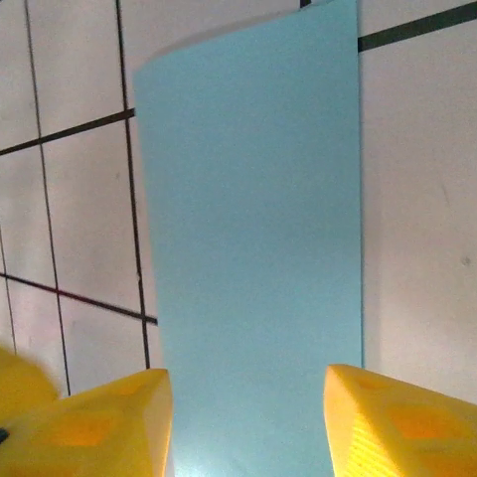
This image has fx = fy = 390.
> What is the remaining forward travel for the fingers to reach the light teal paper at pixel x=247, y=111?
A. 76 mm
B. 119 mm
A
> how much to move the arm left or right and up or down so it lines up with the light teal paper at pixel x=247, y=111
A. 1 mm to the right, 52 mm up
B. 1 mm to the right, 52 mm down
A
